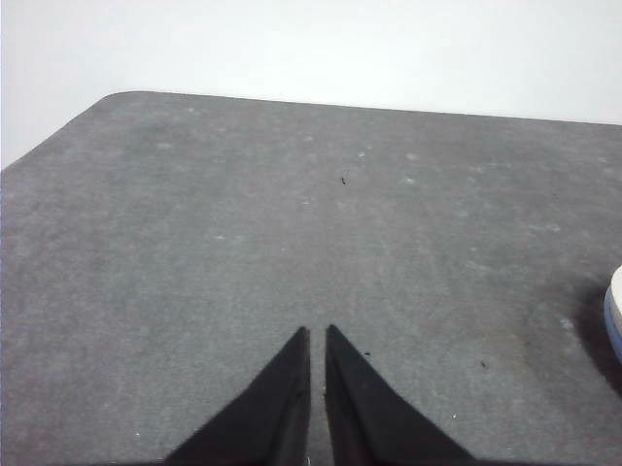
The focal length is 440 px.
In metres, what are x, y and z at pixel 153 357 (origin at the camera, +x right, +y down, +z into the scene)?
(-0.097, 0.073, 0.262)

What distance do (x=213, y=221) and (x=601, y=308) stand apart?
0.318 meters

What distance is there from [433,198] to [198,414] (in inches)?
12.67

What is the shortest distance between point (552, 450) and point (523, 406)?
0.089 ft

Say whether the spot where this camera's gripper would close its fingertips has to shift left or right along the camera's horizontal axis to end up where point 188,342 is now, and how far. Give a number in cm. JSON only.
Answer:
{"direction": "left", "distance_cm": 8.1}

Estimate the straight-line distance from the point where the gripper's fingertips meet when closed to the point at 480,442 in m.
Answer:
0.159

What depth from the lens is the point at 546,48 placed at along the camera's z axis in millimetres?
667

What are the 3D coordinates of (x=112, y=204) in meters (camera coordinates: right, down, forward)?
(-0.187, -0.026, 0.402)

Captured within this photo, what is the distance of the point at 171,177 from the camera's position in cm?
45.6

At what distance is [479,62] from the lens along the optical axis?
2.219 feet

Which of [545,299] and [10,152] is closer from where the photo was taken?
[545,299]

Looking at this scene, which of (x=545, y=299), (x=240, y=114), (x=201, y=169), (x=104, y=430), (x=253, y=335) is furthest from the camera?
(x=240, y=114)

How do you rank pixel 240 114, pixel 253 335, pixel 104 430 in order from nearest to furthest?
pixel 104 430
pixel 253 335
pixel 240 114

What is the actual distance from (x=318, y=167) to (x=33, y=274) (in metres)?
0.297

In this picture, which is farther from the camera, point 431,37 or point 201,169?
point 431,37

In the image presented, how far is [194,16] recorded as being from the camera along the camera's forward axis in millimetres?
630

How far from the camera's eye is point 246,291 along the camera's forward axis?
0.317 m

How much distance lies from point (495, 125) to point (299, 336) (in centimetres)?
66.7

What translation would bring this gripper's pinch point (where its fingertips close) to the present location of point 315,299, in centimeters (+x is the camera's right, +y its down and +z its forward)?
(-0.3, 1.8, 19.2)

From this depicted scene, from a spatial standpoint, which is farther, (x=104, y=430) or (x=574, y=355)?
(x=574, y=355)

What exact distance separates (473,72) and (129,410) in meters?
0.660

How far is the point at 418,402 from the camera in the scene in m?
0.249

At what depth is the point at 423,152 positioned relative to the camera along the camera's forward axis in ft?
1.868

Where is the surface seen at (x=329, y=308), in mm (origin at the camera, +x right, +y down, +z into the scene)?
(8, 52, 308)

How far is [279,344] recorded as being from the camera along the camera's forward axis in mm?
277

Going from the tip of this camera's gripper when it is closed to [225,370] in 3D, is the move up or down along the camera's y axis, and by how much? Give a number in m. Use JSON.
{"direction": "down", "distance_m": 0.050}

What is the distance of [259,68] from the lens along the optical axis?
0.672 m
